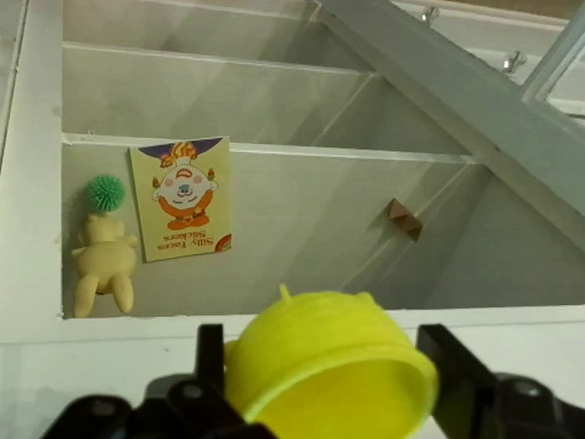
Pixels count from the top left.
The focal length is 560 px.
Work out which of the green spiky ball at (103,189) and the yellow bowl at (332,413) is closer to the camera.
the yellow bowl
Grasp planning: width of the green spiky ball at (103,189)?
about 0.038 m
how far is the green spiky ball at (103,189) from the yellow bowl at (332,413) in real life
about 0.435 m
